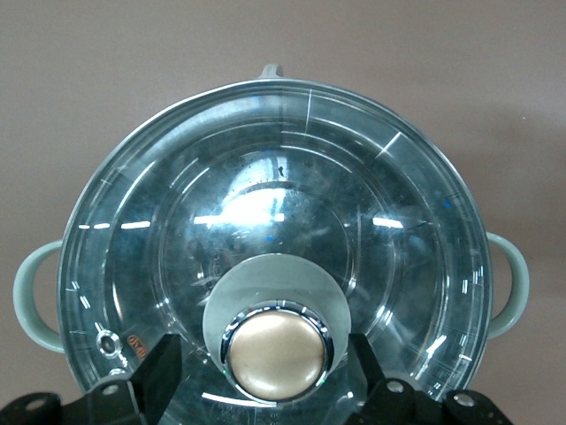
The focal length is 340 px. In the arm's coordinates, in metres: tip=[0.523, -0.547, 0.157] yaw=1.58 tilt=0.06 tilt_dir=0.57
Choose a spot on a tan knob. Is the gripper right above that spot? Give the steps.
Tan knob: at (273, 355)
Where the gripper would land: (264, 346)
Error right in the image: about 0.005 m
Error up in the image: about 0.011 m, after correcting for the viewing angle (in raw pixels, the point is below the landing spot)
Image right, in the arm's axes = (cos(yaw), sin(yaw)) = (cos(1.58), sin(1.58)) = (-0.009, 1.000)
Image up, in the arm's axes = (-sin(yaw), cos(yaw)) = (-1.000, -0.009)
Move = error right * image right + error up * image up = 0.005 * (-0.009, 1.000) + 0.011 * (-1.000, -0.009) = (-0.011, 0.005) m
New position = tip + move = (0.523, -0.547) + (-0.011, 0.005) = (0.512, -0.542) m
Length of the move = sqrt((-0.011)^2 + 0.005^2) = 0.012 m
Lined up (within 0.02 m)? 0.012 < 0.02, so yes
